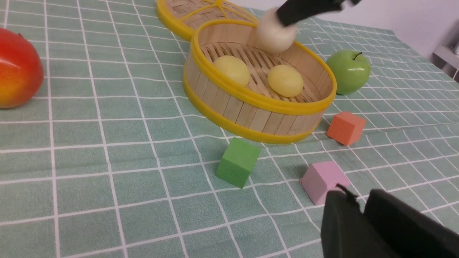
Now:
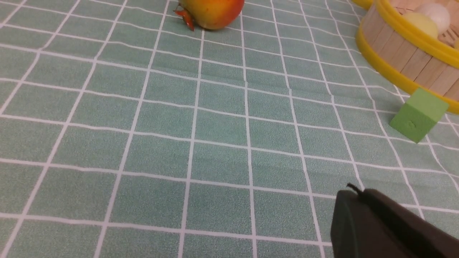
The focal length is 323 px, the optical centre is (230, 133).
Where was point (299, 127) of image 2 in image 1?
[120, 209]
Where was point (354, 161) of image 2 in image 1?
[181, 232]
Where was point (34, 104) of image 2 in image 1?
out of view
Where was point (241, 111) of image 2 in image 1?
[49, 210]
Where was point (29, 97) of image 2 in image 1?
out of view
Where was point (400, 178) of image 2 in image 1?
[226, 235]
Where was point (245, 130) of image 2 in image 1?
[54, 236]
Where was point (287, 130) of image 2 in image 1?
[106, 219]
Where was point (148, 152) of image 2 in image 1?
out of view
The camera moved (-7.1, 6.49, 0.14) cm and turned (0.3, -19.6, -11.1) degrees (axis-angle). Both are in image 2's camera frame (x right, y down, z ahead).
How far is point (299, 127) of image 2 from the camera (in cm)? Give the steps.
Same point in image 1: (120, 209)
Lens distortion: small
Without the rotation = (120, 209) rotated by (-0.3, 19.6, 11.1) degrees = (222, 195)
Parallax in x = 222 - 299 = -77 px
Pixels from centre = 222 - 230 = -8 px
Depth = (focal length * move right - pixels from centre * move ahead) / parallax = (323 * (-7.1) - (-8) * 0.14) / (-77) = (-2293.3 - (-1.12)) / (-77) = -2292.18 / (-77) = 29.8 cm
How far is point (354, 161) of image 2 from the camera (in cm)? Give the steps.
Same point in image 1: (181, 232)
Lens distortion: small
Without the rotation = (181, 232) rotated by (-0.3, 19.6, 11.1) degrees = (273, 233)
Parallax in x = 273 - 354 = -81 px
Pixels from centre = 273 - 230 = 43 px
Depth = (focal length * move right - pixels from centre * move ahead) / parallax = (323 * (-7.1) - 43 * 0.14) / (-81) = (-2293.3 - 6.02) / (-81) = -2299.32 / (-81) = 28.4 cm
